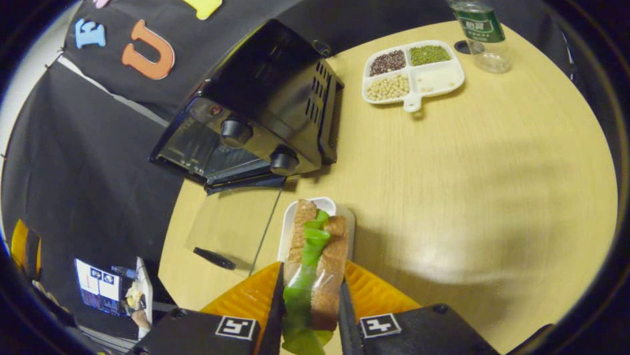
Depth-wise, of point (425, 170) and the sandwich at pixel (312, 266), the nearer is the sandwich at pixel (312, 266).
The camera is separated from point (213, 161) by 44.5 cm.
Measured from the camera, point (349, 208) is 22.7 cm away.
